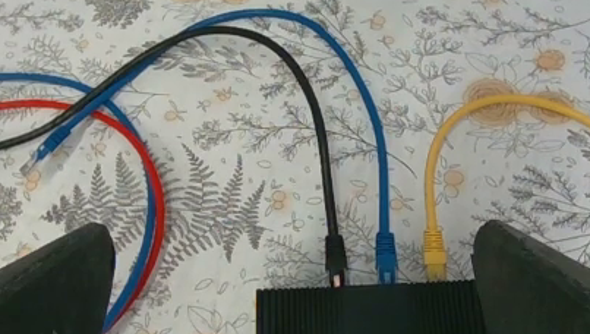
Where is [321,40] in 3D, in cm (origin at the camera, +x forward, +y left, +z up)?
(48.4, -2.0, 9.7)

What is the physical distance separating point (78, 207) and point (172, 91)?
0.11 meters

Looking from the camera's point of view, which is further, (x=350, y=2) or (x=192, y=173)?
(x=350, y=2)

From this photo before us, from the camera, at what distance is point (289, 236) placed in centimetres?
41.7

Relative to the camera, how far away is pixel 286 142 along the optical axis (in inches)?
17.63

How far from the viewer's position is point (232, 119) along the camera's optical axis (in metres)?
0.46

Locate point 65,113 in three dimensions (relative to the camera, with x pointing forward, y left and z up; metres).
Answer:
(0.467, 0.170, 0.040)

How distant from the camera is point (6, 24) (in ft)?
1.73

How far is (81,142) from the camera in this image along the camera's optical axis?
468 millimetres

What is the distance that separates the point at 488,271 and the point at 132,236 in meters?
0.33

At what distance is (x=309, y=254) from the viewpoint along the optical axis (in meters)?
0.41

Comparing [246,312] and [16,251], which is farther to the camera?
[16,251]

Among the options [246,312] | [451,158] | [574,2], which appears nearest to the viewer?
[246,312]

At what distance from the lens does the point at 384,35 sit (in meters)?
0.48

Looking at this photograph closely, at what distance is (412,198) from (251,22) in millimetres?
193

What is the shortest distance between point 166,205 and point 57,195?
3.21 inches

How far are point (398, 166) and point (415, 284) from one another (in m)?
0.10

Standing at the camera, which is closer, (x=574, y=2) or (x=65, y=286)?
(x=65, y=286)

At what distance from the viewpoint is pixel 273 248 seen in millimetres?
415

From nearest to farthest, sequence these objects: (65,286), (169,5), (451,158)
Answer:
1. (65,286)
2. (451,158)
3. (169,5)

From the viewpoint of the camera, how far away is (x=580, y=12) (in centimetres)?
46.7

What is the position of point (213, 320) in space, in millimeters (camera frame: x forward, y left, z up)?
(398, 51, -96)

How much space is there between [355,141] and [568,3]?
197 mm
